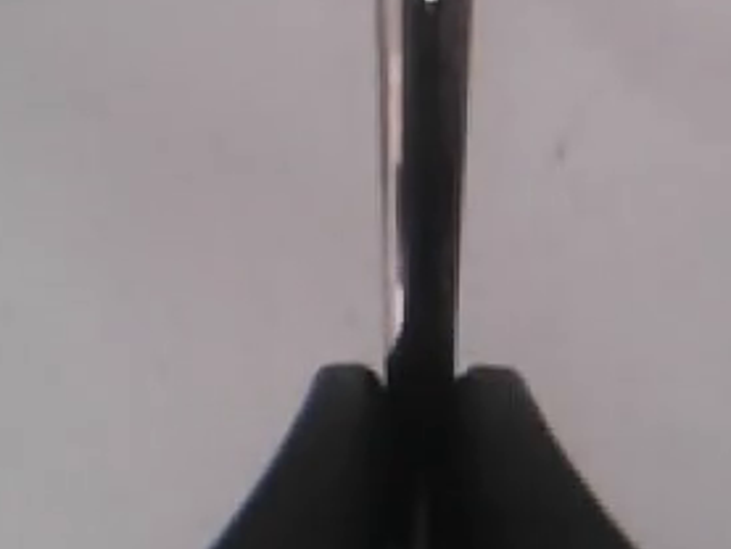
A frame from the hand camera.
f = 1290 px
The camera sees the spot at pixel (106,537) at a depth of 237 millimetres.
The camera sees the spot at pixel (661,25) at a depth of 260 millimetres.
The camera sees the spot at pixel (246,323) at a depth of 241 millimetres.
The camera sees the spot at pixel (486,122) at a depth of 252 millimetres.
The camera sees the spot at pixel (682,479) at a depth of 265 millimetres.
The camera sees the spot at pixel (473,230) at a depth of 252 millimetres.
